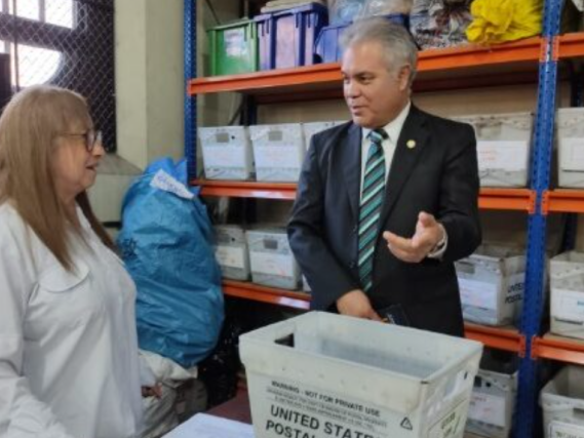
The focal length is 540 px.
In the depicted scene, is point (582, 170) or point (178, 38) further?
point (178, 38)

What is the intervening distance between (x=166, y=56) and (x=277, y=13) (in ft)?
2.28

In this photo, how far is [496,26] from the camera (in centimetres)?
199

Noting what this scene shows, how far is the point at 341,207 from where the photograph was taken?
4.68 ft

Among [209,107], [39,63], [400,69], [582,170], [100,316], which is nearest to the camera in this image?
[100,316]

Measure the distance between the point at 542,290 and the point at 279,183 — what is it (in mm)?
1239

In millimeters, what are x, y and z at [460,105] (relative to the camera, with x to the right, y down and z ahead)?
(840, -569, 2735)

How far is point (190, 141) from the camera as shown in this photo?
3059 millimetres

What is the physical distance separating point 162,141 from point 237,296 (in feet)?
3.18

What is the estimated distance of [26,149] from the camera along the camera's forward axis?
1062 mm

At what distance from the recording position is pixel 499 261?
212 centimetres

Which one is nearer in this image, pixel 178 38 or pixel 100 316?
pixel 100 316

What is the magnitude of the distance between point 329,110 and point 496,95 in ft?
3.01

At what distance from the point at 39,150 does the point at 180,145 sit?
2.11 metres

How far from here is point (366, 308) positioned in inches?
48.8

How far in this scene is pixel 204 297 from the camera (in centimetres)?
268

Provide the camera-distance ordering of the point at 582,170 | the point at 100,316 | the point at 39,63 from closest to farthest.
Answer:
1. the point at 100,316
2. the point at 582,170
3. the point at 39,63

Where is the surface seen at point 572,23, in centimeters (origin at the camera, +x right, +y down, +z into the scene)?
(109, -77, 215)

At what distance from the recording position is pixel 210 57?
9.93 ft

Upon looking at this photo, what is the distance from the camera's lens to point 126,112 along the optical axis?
299 cm

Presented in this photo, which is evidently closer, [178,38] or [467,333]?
[467,333]

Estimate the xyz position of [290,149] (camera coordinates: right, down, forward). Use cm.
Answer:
(-1, -33, 259)

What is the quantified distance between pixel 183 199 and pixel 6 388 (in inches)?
71.9
